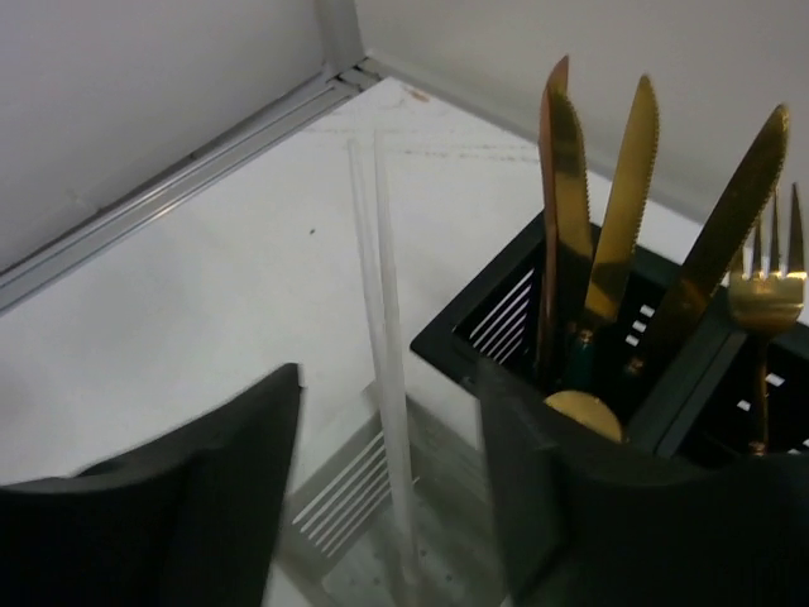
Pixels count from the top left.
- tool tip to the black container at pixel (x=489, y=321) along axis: 6.3 centimetres
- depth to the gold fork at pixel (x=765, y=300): 18.5 centimetres
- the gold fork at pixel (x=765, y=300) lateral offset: 14.0 centimetres right
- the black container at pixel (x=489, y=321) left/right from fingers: 4.4 centimetres right
